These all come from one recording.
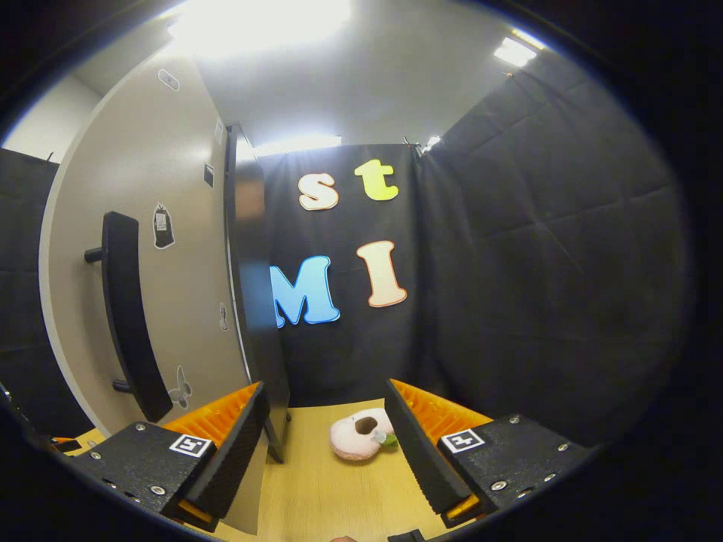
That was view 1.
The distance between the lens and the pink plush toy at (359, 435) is 17.1 in.
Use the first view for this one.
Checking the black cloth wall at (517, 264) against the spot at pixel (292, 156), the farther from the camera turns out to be the spot at pixel (292, 156).
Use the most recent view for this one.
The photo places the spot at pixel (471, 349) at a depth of 30.7 in.
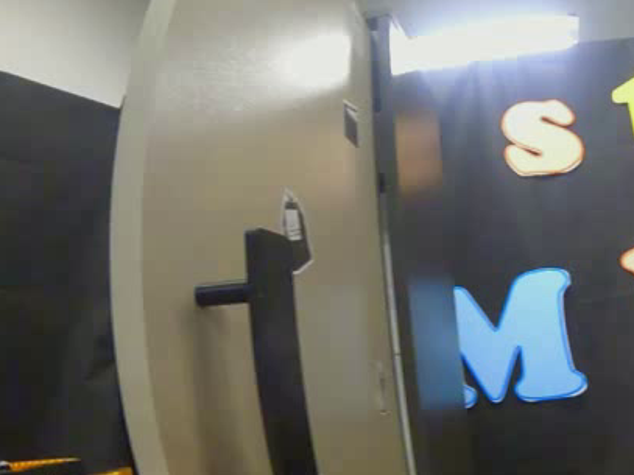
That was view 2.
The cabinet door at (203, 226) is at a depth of 9.2 in.
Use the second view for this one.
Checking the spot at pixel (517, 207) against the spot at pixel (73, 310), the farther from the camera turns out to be the spot at pixel (73, 310).
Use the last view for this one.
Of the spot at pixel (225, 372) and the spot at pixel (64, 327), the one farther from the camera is the spot at pixel (64, 327).
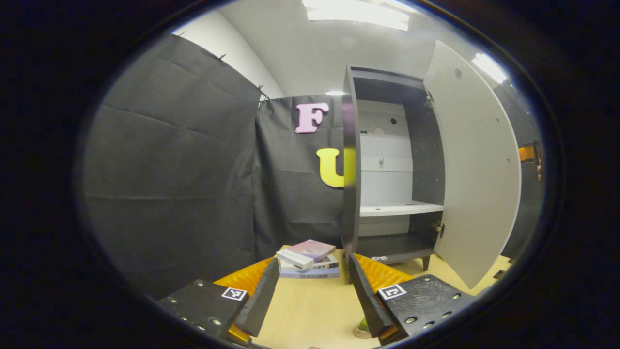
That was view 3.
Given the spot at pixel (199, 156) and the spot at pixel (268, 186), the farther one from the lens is the spot at pixel (268, 186).
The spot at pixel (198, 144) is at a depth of 26.4 in.
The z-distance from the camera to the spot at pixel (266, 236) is 43.2 in.
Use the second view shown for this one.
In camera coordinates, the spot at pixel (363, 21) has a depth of 21.7 in.
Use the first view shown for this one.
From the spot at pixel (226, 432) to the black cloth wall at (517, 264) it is 32.0 in.
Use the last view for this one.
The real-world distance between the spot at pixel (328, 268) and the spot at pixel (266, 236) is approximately 27.1 in.
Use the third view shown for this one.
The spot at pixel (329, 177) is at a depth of 44.3 in.
